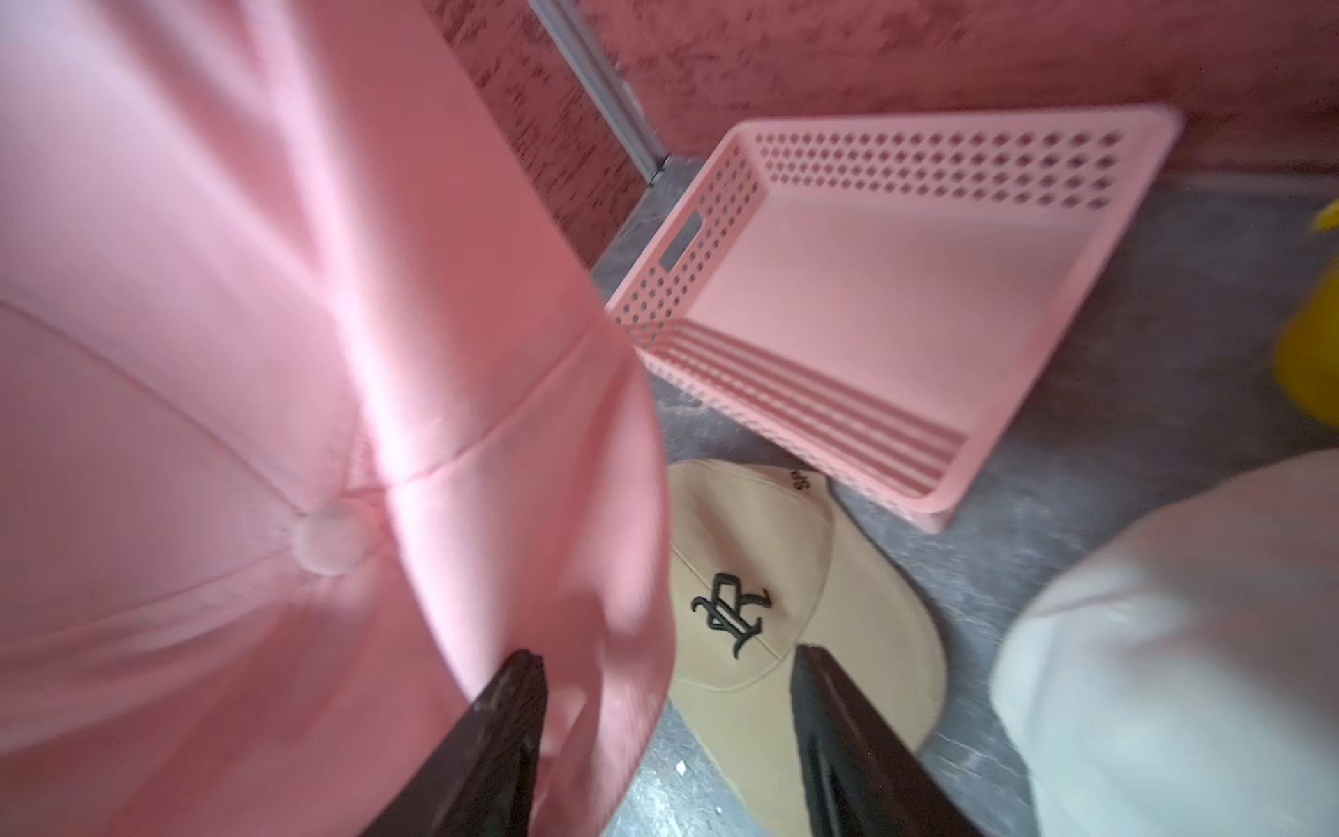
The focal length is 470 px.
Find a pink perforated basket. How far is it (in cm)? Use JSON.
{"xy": [862, 277], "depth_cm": 41.7}
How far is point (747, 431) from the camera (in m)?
0.415
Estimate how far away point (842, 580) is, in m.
0.305
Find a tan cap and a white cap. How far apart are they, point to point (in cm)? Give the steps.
Tan cap: at (778, 577), depth ≈ 30.3 cm
White cap: at (1164, 687), depth ≈ 16.1 cm
Gap in the image plane ≈ 9.8 cm
Depth gap = 30.3 - 16.1 = 14.2 cm
Straight-line distance = sqrt(gap in the image plane^2 + depth gap^2) = sqrt(9.8^2 + 14.2^2) = 17.3 cm
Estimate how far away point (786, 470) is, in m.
0.358
